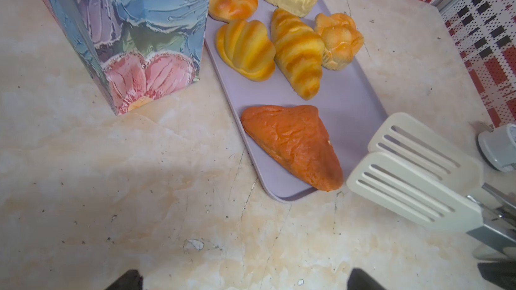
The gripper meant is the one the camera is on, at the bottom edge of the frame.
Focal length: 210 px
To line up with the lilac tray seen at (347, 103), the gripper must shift right.
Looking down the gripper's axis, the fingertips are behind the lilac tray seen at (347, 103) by 11.7 inches.
